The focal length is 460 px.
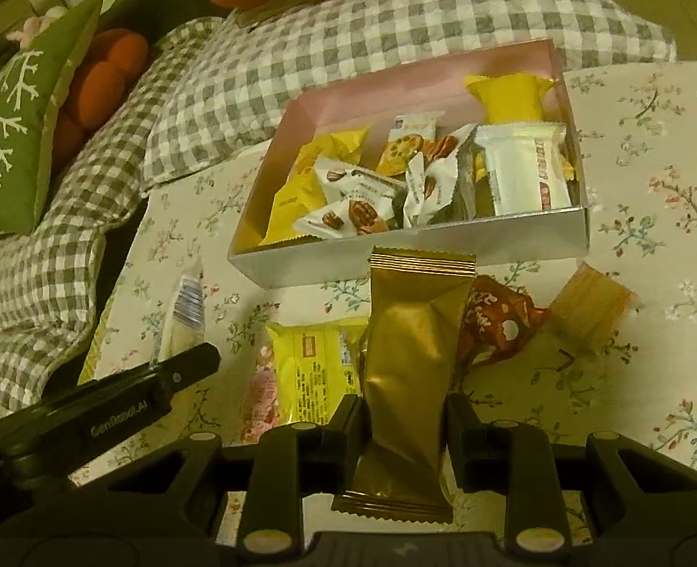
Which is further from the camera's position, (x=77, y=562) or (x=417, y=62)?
(x=417, y=62)

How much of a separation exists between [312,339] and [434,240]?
0.091 meters

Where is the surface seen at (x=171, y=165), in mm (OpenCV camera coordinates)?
(-206, -136, 493)

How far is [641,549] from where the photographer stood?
0.146ft

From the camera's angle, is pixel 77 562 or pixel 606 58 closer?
pixel 77 562

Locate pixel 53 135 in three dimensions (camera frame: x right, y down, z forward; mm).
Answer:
(-453, -223, 571)

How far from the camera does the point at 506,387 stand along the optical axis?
23.4 centimetres

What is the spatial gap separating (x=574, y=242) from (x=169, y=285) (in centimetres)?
35.2

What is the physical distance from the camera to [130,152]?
54.5 cm

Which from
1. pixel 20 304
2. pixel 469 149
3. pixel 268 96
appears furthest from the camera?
pixel 20 304

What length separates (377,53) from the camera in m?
0.393

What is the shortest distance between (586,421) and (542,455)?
15.8 cm

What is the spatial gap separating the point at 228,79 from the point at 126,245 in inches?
8.60

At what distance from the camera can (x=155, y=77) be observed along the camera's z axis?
0.637 metres

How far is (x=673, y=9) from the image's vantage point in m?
0.814

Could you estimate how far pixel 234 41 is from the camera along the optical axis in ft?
1.710

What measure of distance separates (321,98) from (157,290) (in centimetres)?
24.2

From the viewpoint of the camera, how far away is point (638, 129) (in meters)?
0.282

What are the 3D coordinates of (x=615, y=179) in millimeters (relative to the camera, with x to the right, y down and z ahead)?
(178, -72, 270)

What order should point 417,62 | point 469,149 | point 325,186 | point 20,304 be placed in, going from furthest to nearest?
point 20,304 > point 417,62 > point 325,186 > point 469,149

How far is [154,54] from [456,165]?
2.292 ft

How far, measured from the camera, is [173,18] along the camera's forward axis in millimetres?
706

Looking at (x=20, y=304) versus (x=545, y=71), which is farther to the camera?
(x=20, y=304)
